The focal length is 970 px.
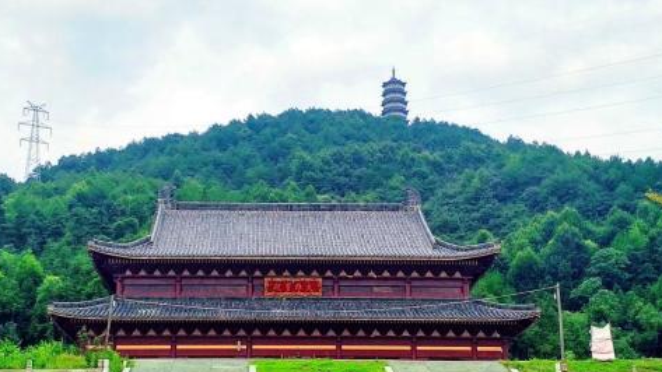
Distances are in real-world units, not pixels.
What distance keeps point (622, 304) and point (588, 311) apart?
2303mm

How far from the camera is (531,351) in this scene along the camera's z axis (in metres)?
51.3

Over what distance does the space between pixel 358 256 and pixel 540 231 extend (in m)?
42.4

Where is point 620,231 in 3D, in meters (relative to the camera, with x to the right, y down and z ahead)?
(22.65, 3.58, 76.80)

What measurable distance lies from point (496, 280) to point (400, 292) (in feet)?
93.2

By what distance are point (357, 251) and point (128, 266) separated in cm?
968

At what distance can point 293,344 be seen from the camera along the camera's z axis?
37817 mm

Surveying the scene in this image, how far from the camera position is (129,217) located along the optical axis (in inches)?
2986

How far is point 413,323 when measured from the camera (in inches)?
1480

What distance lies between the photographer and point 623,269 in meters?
69.4

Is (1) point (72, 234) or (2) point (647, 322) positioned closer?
(2) point (647, 322)

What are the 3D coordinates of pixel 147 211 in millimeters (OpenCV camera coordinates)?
(-14581, 2072, 77002)

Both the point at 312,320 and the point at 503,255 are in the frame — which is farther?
the point at 503,255

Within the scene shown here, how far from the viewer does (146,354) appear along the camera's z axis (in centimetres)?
3704

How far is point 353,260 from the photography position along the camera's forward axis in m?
39.5

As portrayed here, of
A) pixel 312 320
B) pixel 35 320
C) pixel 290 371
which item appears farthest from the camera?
pixel 35 320

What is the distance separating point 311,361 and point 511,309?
30.5 feet

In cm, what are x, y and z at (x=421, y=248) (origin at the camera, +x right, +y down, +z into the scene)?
(392, 270, 4217)

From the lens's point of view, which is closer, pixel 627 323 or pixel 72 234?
pixel 627 323

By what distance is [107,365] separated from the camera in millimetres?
26880

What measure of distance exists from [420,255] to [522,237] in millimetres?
39514

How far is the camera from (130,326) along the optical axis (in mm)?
36689

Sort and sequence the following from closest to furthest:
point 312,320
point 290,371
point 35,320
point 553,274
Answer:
point 290,371, point 312,320, point 35,320, point 553,274
